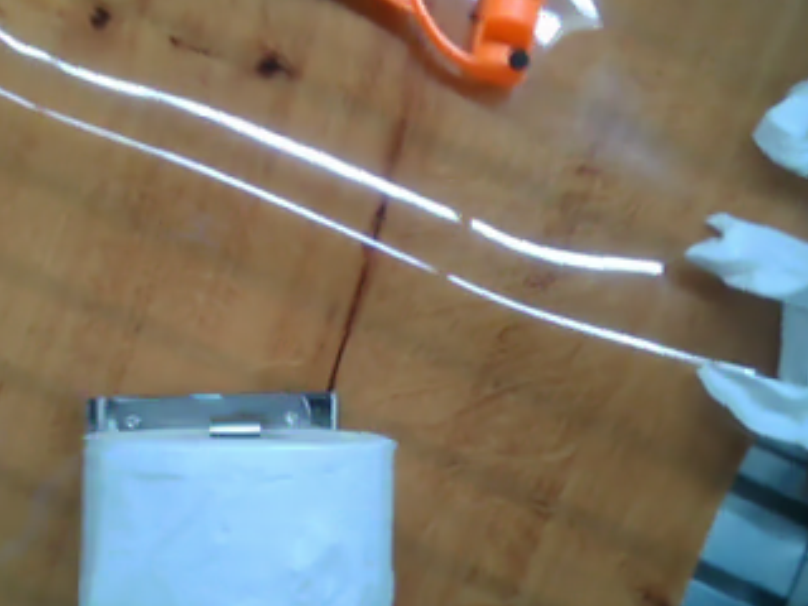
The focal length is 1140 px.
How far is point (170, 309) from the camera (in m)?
0.471
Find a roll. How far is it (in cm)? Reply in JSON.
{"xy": [236, 526], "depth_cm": 34.9}
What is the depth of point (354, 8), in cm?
47.7
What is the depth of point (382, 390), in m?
0.473
